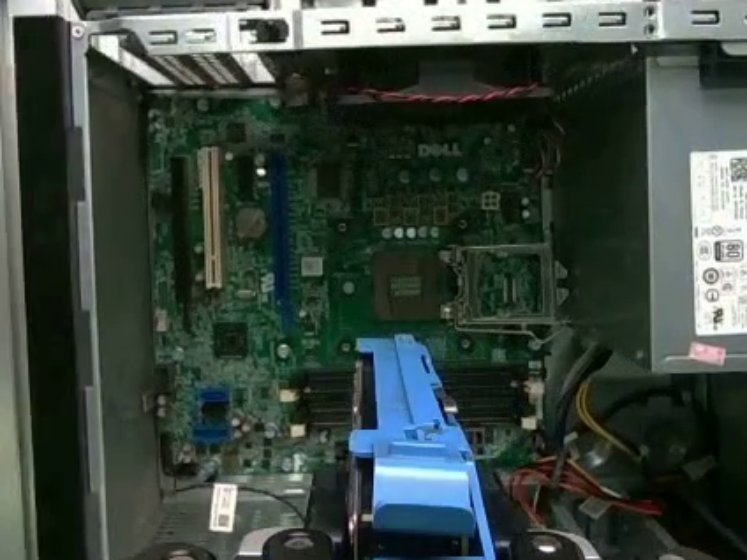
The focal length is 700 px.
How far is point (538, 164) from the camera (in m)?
0.431
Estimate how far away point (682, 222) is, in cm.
29.2
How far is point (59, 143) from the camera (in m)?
0.276
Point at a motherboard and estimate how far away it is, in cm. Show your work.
Position in the image: (318, 226)
Opposite edges: (154, 287), (553, 282)
Apparent size = sqrt((553 - 154)^2 + (287 - 282)^2) = 399 px
Real size ≈ 24.6 cm
Distance from the camera = focal length * real size / apparent size = 700 * 24.6 / 399 = 43.2 cm
